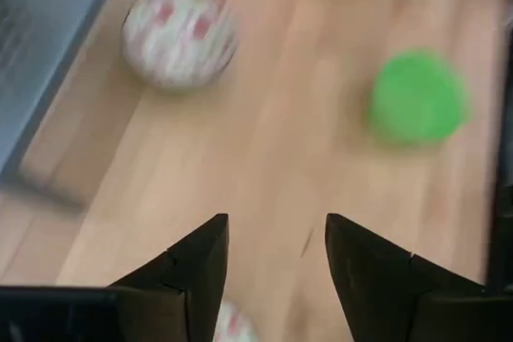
Q1. Looking at the image, how far left or right of the fingertips is the green bowl @ [418, 114] (inches)? Roughly is fine.
A1. Estimate: 9 inches to the right.

